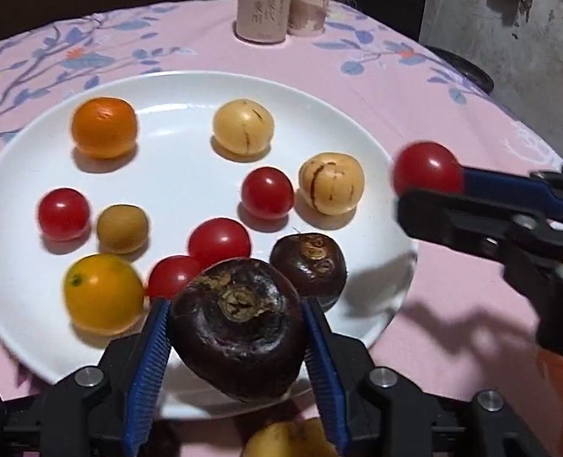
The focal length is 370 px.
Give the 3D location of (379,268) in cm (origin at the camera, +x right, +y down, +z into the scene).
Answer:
(5.2, 2.1, 19.2)

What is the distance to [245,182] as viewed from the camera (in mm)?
206

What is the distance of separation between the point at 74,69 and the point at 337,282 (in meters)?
0.356

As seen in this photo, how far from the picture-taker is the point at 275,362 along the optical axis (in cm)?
10.0

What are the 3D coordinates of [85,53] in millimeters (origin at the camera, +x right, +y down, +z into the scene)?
(-225, -207, 355)

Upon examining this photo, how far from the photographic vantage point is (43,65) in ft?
1.094

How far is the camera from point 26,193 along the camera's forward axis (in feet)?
0.626

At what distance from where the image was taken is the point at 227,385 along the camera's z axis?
0.320ft

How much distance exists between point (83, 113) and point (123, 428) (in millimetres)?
206

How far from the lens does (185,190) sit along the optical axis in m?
0.229

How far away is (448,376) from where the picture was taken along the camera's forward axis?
177mm

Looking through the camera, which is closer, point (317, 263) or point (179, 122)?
point (317, 263)

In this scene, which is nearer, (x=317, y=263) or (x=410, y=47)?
(x=317, y=263)

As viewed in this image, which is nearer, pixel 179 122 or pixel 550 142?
pixel 179 122

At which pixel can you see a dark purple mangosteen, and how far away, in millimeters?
[238,335], 101 millimeters

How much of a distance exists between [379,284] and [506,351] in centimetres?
10.2

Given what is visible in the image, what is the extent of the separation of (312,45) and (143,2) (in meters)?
0.916

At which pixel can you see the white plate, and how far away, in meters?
(12, 181), 0.184 meters

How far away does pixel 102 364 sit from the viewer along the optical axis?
0.081 metres
